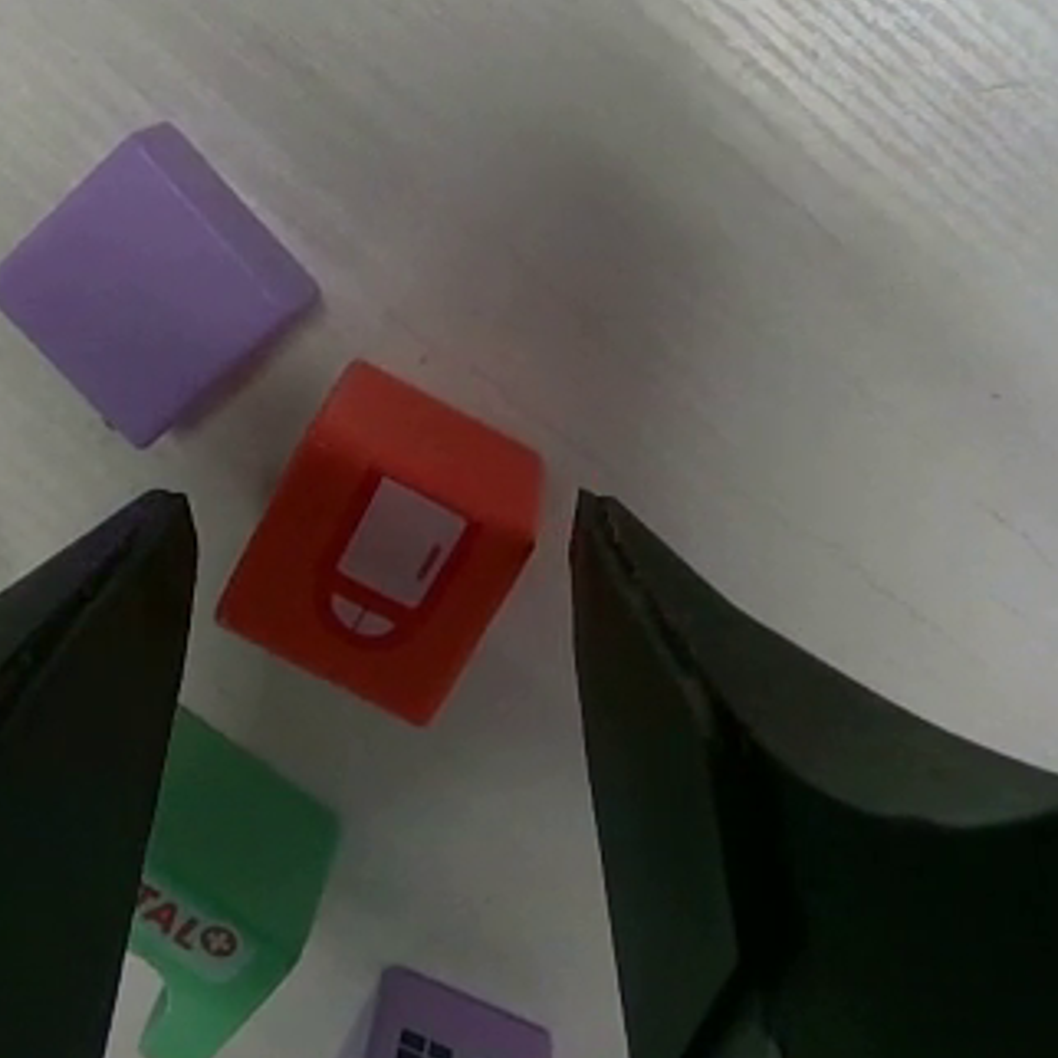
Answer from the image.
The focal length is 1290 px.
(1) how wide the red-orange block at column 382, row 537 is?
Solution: 1 inch
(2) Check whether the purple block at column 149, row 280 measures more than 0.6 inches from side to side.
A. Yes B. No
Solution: A.
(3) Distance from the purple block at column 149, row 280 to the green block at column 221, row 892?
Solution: 3 inches
